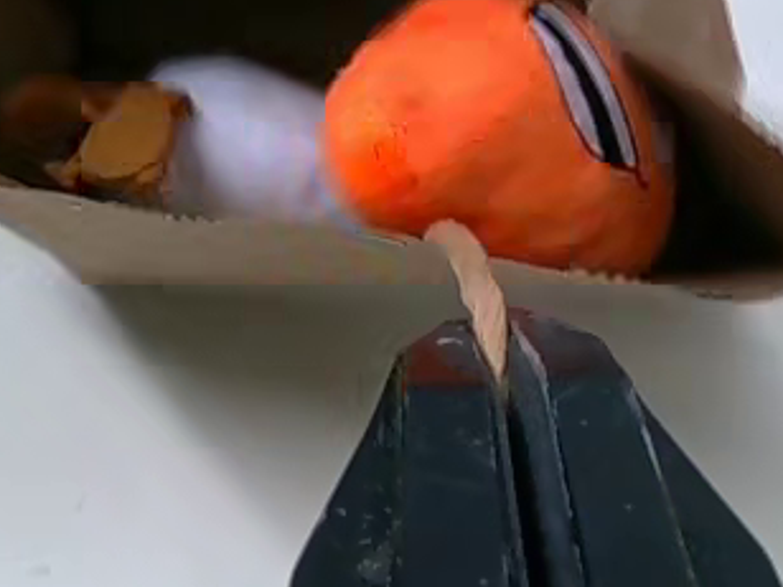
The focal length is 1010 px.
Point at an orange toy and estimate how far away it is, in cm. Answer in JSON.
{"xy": [489, 110], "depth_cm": 19.0}
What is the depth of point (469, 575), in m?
0.06
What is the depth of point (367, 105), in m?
0.20
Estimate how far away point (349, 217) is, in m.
0.23
